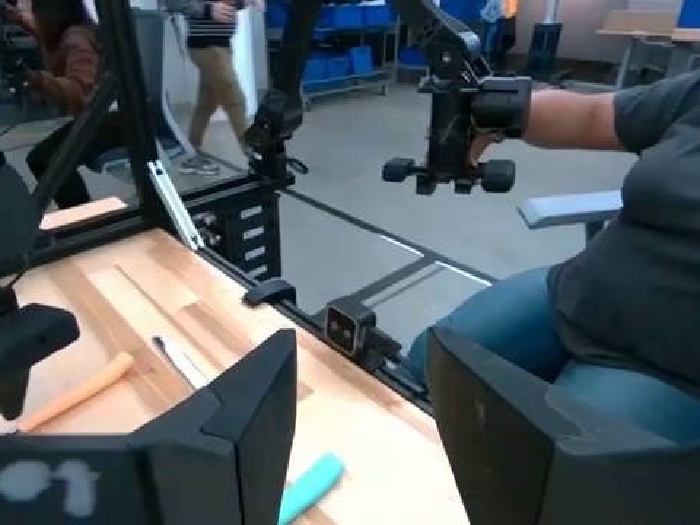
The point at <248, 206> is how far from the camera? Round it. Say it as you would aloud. eighty-five centimetres
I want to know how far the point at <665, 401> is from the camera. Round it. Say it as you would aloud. fifty-six centimetres
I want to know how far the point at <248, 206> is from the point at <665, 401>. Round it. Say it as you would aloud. sixty-eight centimetres
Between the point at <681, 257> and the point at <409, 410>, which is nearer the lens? the point at <409, 410>
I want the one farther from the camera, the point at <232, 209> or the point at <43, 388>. the point at <232, 209>
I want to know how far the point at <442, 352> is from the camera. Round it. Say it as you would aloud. nine centimetres
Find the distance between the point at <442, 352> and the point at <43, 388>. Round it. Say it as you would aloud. forty-eight centimetres
